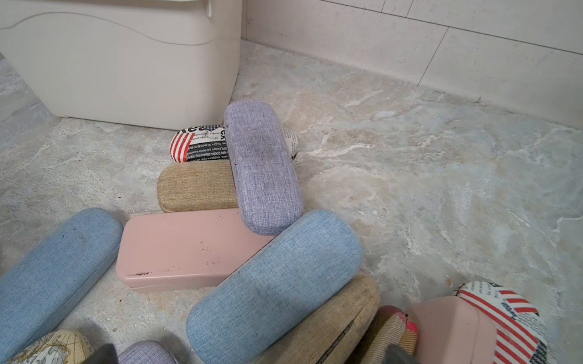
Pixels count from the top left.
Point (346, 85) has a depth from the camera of 47.5cm.
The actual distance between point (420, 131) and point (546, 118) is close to 21.3cm.
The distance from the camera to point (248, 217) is 23.6cm.
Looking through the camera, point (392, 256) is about 30.3cm away.
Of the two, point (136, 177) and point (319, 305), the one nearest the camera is point (319, 305).
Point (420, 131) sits 42.6cm from the camera.
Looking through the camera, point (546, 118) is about 49.3cm away.
